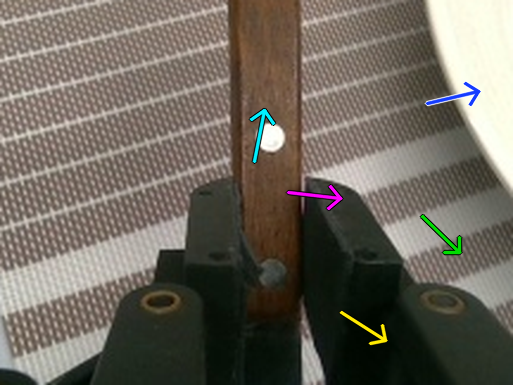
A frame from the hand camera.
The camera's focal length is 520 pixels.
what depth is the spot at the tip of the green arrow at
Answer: 16.2 cm
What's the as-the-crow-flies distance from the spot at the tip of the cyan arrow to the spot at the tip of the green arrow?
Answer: 9.4 cm
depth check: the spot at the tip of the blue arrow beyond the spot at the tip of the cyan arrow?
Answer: Yes
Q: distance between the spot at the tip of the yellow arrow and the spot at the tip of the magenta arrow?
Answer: 2.8 cm
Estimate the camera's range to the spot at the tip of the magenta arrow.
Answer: 9.7 cm
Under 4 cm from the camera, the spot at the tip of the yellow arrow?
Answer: No
